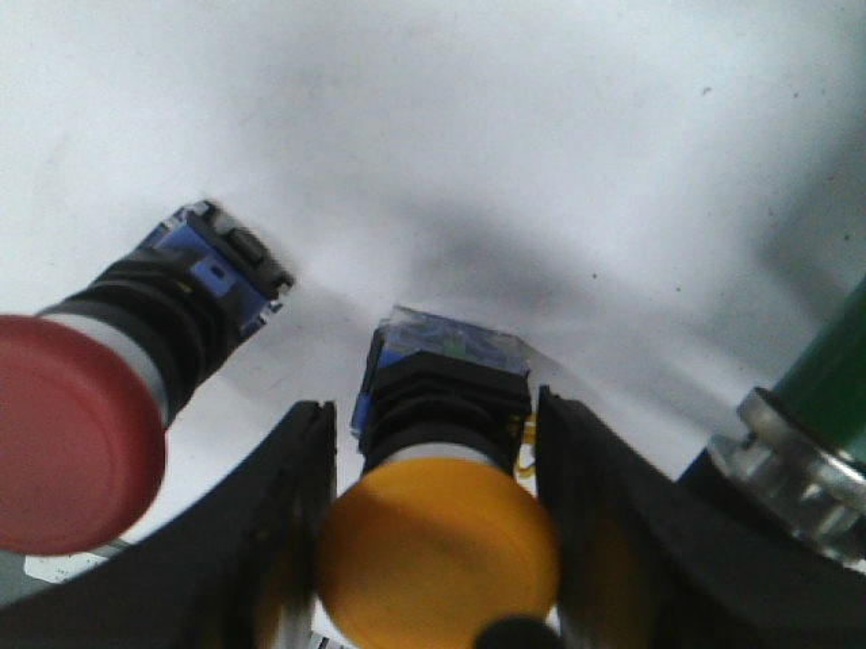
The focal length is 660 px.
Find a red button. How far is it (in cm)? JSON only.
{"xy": [83, 440], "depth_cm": 9.2}
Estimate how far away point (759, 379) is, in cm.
17.0
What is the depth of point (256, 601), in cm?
7.7
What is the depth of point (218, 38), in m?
0.15
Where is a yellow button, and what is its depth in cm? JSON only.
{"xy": [437, 548], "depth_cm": 9.7}
